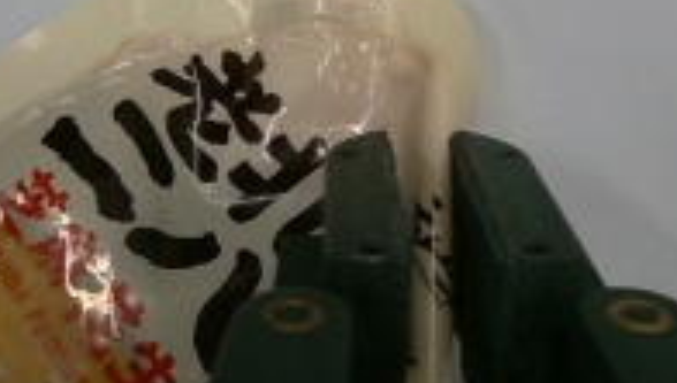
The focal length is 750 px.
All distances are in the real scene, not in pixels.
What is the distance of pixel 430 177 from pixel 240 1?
4.9 centimetres

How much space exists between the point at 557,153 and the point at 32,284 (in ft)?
0.261

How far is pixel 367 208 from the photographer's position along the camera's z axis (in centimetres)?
7.9

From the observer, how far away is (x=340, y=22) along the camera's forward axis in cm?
11.6

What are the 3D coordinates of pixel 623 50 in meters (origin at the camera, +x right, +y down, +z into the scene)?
(0.048, -0.024, 0.125)

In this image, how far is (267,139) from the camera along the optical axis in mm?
113

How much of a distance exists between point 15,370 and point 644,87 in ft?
0.336

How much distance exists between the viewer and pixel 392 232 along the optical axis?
7.6cm

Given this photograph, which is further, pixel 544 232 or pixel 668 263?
pixel 668 263

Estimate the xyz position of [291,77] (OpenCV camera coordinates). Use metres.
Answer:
(-0.007, -0.018, 0.115)

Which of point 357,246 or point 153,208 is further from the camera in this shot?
point 153,208

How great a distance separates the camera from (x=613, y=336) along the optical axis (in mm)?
66

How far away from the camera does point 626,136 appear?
4.73 inches

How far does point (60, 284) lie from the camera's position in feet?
0.325

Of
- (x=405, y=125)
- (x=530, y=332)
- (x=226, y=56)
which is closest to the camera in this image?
(x=530, y=332)

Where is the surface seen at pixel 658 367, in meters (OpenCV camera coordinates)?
(0.026, 0.014, 0.062)

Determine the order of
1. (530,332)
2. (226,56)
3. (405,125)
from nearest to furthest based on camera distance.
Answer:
(530,332) → (405,125) → (226,56)

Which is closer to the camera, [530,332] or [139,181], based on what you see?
[530,332]

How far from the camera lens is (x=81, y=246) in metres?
0.102

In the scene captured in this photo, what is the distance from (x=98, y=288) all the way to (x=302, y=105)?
0.129 feet

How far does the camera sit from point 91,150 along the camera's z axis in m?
0.109
